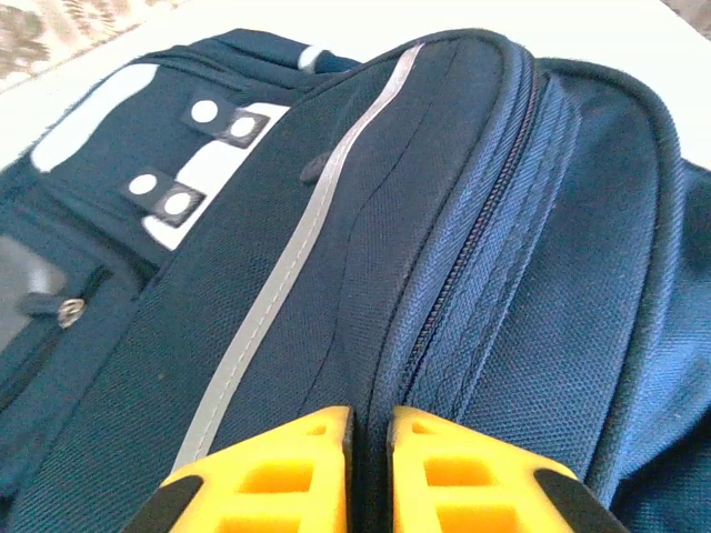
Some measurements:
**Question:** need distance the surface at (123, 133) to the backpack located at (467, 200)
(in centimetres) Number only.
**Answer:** 26.6

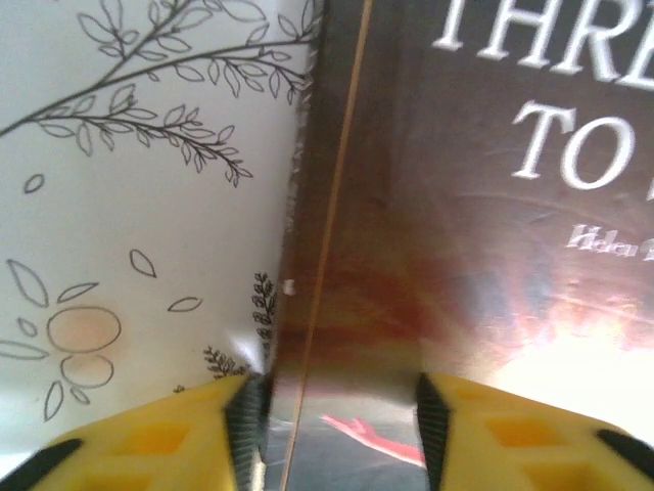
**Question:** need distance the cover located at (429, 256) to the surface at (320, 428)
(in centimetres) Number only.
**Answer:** 5.1

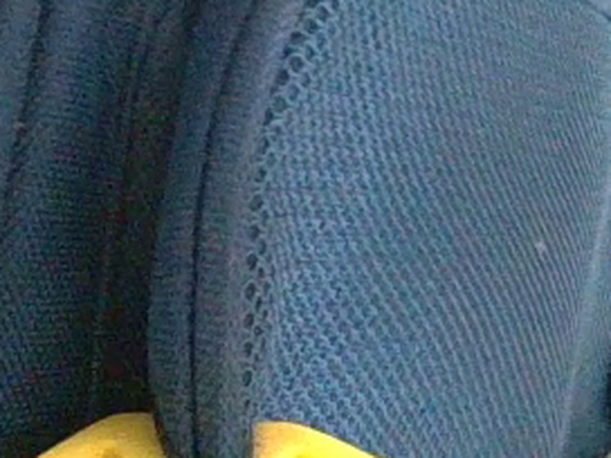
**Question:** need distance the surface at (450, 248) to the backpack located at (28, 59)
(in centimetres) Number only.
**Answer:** 6.6

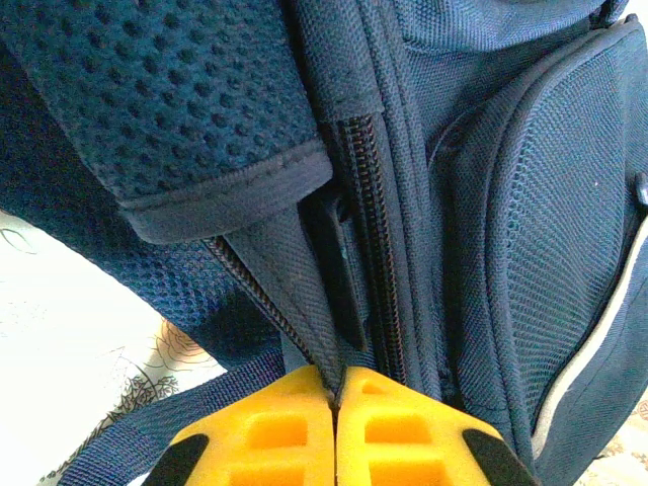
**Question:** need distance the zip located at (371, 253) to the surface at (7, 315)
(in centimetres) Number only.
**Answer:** 10.8

